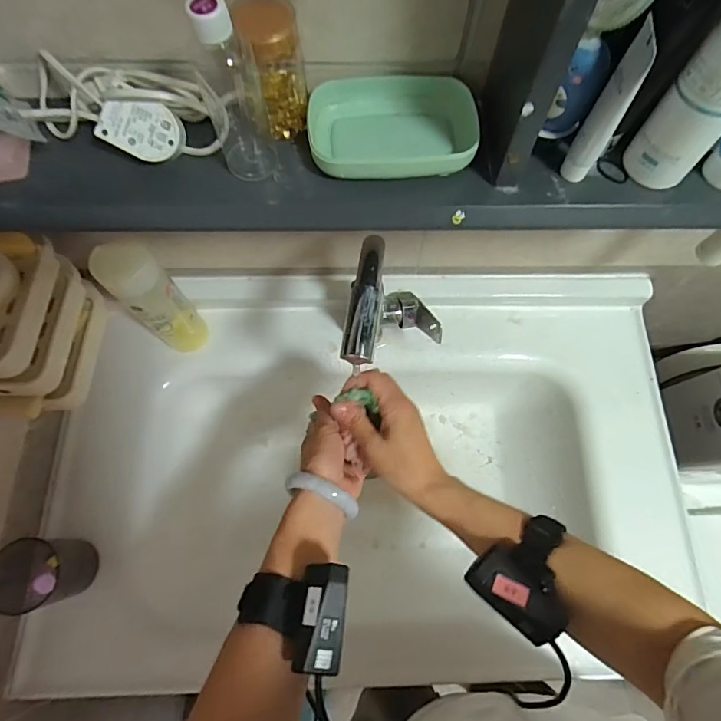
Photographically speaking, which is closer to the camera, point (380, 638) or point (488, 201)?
point (488, 201)

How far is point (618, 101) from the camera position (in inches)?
11.17

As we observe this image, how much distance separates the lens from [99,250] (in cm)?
49.3

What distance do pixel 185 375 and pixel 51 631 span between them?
32.8 centimetres

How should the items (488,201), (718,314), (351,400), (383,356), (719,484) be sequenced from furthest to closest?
(719,484)
(718,314)
(383,356)
(351,400)
(488,201)

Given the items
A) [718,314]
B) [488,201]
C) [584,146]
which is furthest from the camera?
[718,314]

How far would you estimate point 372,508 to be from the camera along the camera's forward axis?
27.69 inches

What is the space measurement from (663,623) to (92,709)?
71.8cm

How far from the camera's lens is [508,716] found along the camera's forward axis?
1.434ft

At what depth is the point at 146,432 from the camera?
633 millimetres

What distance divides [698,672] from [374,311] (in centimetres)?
32.3

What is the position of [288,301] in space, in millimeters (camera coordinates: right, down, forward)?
(-102, -83, 661)

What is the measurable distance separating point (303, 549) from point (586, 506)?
1.383ft

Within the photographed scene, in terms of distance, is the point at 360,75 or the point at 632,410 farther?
the point at 632,410

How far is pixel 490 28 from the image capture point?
1.072 ft

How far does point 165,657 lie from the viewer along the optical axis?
0.620 m

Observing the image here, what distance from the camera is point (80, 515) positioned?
0.601 metres

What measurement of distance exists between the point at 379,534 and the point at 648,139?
58.9cm

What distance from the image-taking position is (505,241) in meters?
0.591

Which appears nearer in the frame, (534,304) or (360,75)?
(360,75)

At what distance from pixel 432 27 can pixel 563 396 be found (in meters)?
0.499

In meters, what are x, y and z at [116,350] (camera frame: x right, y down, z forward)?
(-0.347, -0.015, 0.677)

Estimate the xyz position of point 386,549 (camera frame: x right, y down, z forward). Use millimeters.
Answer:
(40, 279, 700)
